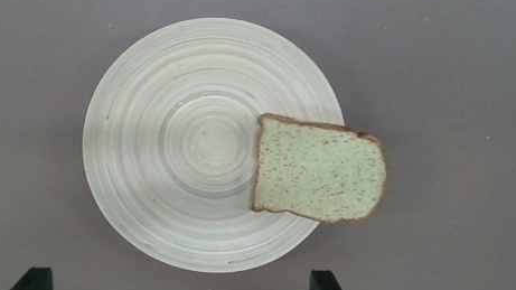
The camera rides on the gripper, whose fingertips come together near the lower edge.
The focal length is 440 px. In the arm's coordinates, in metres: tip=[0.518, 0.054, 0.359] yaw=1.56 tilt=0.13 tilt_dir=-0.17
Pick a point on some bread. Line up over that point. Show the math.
Bread: pixel (320, 170)
Spot straight below the gripper: (207, 103)
Error right in the picture ≈ 0.125 m
Error up in the picture ≈ -0.070 m
Picture right, in the arm's axes = (cos(yaw), sin(yaw)) = (cos(1.56), sin(1.56)) = (0.011, 1.000)
Picture up, in the arm's axes = (-sin(yaw), cos(yaw)) = (-1.000, 0.011)
Move = error right * picture right + error up * picture up = 0.125 * (0.011, 1.000) + (-0.070) * (-1.000, 0.011) = (0.071, 0.124) m
New position = tip + move = (0.518, 0.054) + (0.071, 0.124) = (0.589, 0.178) m
Length of the move = sqrt(0.071^2 + 0.124^2) = 0.143 m
Already lined up (within 0.02 m)? 0.143 >= 0.02, so no
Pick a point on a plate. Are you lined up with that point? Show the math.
Plate: pixel (176, 106)
Spot straight below the gripper: (207, 103)
Error right in the picture ≈ -0.037 m
Error up in the picture ≈ -0.003 m
Picture right, in the arm's axes = (cos(yaw), sin(yaw)) = (cos(1.56), sin(1.56)) = (0.011, 1.000)
Picture up, in the arm's axes = (-sin(yaw), cos(yaw)) = (-1.000, 0.011)
Move = error right * picture right + error up * picture up = -0.037 * (0.011, 1.000) + (-0.003) * (-1.000, 0.011) = (0.003, -0.037) m
New position = tip + move = (0.518, 0.054) + (0.003, -0.037) = (0.521, 0.017) m
Length of the move = sqrt(0.003^2 + (-0.037)^2) = 0.037 m
Lined up (within 0.02 m)? 0.037 >= 0.02, so no
